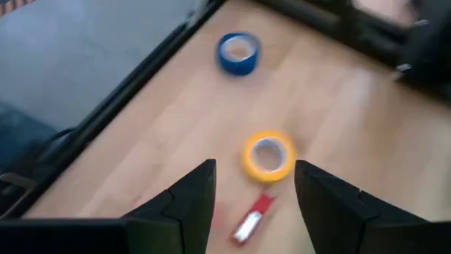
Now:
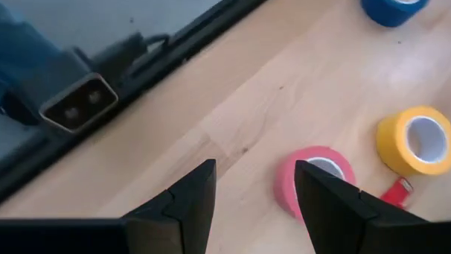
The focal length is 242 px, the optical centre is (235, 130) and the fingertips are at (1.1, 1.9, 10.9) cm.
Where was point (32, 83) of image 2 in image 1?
out of view
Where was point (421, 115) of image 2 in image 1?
[262, 138]
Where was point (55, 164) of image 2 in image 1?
out of view
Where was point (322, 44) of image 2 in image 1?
[193, 102]
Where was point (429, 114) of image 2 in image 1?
[269, 135]
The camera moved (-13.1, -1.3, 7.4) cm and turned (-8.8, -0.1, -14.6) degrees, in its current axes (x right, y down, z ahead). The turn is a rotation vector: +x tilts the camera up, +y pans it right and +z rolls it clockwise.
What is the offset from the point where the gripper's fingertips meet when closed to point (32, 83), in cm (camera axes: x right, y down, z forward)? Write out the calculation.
Match in image 1: out of view, so can't triangulate
Depth by eye ≈ 14.2 cm
Right of the camera ≈ -12.1 cm
Down from the camera ≈ -2.8 cm
Offset = (right, down, depth) - fingertips = (-12.1, -2.8, 14.2) - (1.1, 1.9, 10.9) = (-13.2, -4.7, 3.3) cm
Between the fingers? no
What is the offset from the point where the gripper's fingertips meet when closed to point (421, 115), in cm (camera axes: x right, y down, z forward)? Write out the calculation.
Match in image 1: (262, 138)
Lens distortion: small
Without the rotation = (262, 138) rotated by (8.8, 0.1, 14.6) degrees = (264, 108)
Shift in x = 264 - 421 = -157 px
Pixels from centre = 264 - 235 = 29 px
Depth = (focal length · move right - pixels from centre · move ahead) / shift = (242 · (-13.1) - 29 · 7.4) / (-157) = (-3170.2 - 214.6) / (-157) = -3384.8 / (-157) = 21.6 cm
Right of the camera ≈ 16.9 cm
Down from the camera ≈ -1.4 cm
Offset = (right, down, depth) - fingertips = (16.9, -1.4, 21.6) - (1.1, 1.9, 10.9) = (15.8, -3.3, 10.7) cm
Between the fingers? no
